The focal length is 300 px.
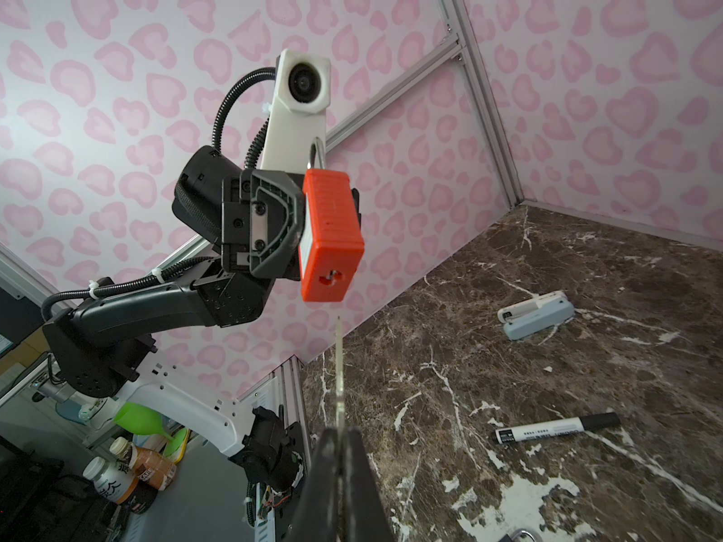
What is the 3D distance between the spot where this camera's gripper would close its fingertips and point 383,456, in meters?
0.47

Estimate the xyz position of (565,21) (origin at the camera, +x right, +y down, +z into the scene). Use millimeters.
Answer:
(322, -372, 512)

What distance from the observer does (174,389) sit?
421mm

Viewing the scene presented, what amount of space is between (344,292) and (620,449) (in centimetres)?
42.5

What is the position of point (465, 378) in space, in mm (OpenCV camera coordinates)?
(175, 172, 532)

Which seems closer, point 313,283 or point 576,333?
point 313,283

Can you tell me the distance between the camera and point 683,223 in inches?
21.28

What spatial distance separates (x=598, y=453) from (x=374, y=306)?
0.56 meters

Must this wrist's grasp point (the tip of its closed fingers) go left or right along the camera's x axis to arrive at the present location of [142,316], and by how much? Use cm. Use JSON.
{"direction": "left", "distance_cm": 24.3}

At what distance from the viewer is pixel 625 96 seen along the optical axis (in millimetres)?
504

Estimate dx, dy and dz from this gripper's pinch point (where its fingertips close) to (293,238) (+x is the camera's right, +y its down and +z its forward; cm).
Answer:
(-2.6, -6.6, 5.4)

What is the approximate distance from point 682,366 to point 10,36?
3.631 feet

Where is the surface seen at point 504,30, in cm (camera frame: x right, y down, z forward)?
(27.2, -43.2, 60.8)

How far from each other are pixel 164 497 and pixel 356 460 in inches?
35.39

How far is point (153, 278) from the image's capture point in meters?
0.33

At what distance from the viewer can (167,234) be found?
2.129ft

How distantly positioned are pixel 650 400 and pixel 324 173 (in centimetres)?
47.7

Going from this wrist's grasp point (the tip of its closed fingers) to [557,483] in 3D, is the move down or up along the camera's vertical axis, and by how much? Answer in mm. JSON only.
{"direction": "down", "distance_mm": 184}

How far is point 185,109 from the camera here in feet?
1.93

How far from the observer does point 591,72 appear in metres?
0.52

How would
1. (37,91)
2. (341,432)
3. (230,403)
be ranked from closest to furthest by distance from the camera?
(341,432) < (230,403) < (37,91)

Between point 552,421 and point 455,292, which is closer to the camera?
point 552,421

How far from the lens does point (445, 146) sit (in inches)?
30.52

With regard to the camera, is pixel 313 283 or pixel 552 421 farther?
pixel 552 421

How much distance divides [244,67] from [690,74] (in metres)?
0.70

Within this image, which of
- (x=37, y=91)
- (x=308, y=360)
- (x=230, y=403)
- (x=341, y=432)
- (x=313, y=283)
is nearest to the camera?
(x=341, y=432)

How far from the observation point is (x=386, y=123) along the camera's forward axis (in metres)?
0.71
